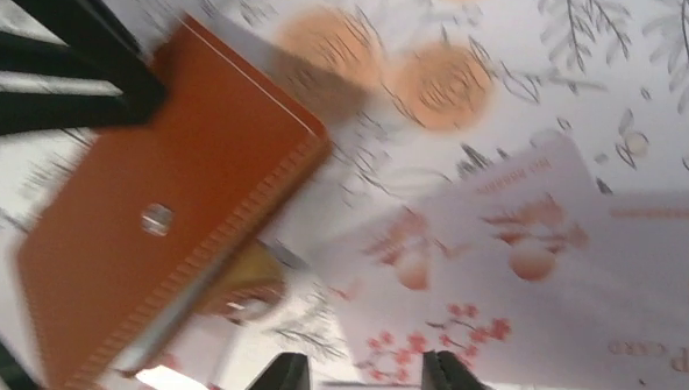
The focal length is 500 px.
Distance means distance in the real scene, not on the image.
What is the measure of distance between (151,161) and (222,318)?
0.056 m

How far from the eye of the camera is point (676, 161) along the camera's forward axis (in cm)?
13.1

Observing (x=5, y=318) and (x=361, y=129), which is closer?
(x=361, y=129)

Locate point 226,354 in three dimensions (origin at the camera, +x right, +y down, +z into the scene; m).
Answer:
(-0.039, 0.053, 0.167)

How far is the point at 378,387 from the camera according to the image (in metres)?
0.150

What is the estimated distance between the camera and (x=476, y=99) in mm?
149

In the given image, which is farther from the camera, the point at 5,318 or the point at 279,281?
the point at 5,318

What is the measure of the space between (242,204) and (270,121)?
0.025 meters

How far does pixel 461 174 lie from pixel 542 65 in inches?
1.54

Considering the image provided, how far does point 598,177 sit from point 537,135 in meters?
0.020

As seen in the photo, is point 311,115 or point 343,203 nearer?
point 311,115

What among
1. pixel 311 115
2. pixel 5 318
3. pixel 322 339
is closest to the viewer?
pixel 311 115

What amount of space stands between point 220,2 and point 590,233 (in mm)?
143

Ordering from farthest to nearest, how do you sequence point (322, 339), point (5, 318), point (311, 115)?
point (5, 318) → point (322, 339) → point (311, 115)

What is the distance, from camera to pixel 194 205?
140 mm

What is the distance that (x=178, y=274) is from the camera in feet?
0.438

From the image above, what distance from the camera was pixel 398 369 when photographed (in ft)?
0.489

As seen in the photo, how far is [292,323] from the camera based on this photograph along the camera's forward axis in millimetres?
161

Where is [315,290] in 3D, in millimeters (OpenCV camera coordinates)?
(-9, 30, 159)

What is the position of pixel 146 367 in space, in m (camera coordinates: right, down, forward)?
(-0.068, 0.059, 0.172)

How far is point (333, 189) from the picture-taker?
0.160 m

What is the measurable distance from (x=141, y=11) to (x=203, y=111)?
0.063 m

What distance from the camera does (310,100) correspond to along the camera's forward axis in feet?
0.540
